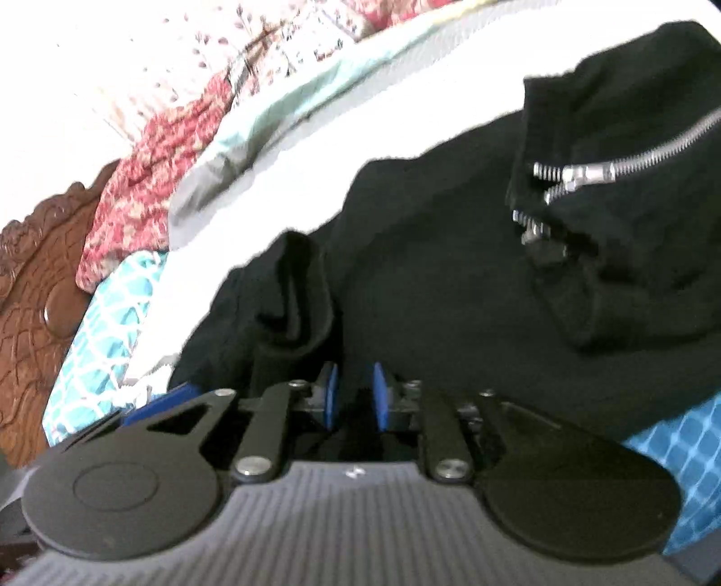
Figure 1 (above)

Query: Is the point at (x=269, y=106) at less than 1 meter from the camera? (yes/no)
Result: yes
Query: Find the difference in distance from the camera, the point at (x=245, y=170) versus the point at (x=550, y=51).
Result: About 0.500 meters.
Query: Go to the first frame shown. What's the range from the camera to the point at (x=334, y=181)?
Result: It's roughly 0.407 meters from the lens.
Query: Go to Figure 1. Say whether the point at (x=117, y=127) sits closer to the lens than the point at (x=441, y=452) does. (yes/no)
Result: no
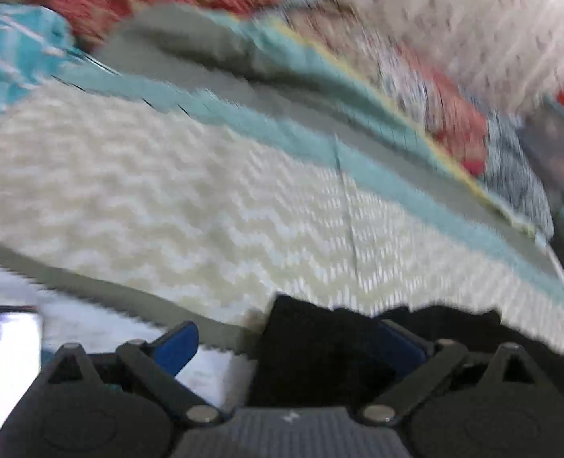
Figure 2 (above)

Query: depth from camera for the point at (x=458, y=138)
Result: 0.605 meters or so.
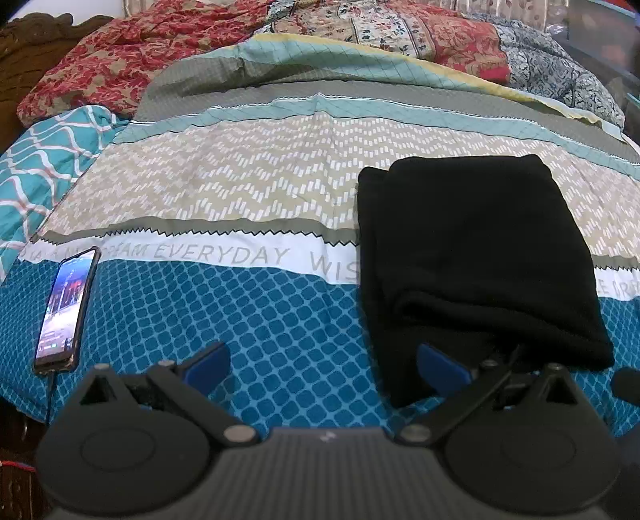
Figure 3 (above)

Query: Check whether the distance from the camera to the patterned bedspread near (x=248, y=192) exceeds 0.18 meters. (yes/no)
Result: yes
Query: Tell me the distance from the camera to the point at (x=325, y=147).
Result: Maybe 0.358 meters.
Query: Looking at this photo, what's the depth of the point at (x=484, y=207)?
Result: Approximately 0.212 meters.
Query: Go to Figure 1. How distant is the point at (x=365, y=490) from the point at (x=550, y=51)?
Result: Around 0.397 meters.
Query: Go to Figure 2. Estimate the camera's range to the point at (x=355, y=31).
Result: The point at (x=355, y=31) sits about 0.656 meters away.
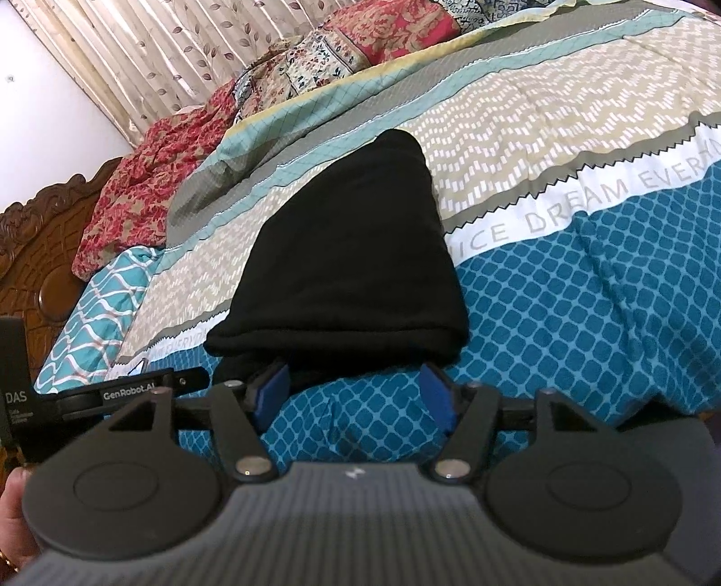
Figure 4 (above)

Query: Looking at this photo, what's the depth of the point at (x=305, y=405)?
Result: Estimated at 0.223 meters.
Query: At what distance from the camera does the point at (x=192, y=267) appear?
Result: Maybe 0.627 meters.
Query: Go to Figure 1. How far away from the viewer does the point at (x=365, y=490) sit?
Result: I'd say 0.052 meters.
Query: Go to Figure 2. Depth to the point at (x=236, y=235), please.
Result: It's roughly 0.247 meters from the lens.
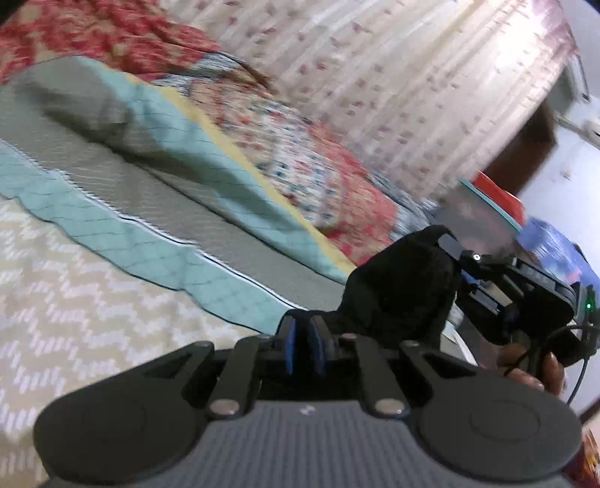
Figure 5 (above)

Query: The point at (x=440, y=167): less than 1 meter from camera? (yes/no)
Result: no
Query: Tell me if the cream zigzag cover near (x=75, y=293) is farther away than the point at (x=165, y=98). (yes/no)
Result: no
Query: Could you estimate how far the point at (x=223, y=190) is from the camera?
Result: Its depth is about 0.426 meters.
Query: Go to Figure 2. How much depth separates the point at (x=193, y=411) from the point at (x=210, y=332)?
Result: The point at (x=210, y=332) is farther by 0.124 meters.
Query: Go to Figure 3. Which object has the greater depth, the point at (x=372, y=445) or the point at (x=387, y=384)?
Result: The point at (x=387, y=384), it's more distant.
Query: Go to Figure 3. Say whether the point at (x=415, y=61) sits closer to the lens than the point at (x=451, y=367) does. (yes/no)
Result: no
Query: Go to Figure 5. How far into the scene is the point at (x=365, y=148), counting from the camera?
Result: I'd say 1.183 meters.
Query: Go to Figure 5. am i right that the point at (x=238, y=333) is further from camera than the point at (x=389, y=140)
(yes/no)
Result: no
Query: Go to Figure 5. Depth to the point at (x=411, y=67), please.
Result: It's about 0.940 meters away.
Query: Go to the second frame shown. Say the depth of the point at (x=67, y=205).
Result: It's about 0.203 meters away.
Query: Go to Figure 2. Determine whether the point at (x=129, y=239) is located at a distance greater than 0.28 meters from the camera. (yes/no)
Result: no
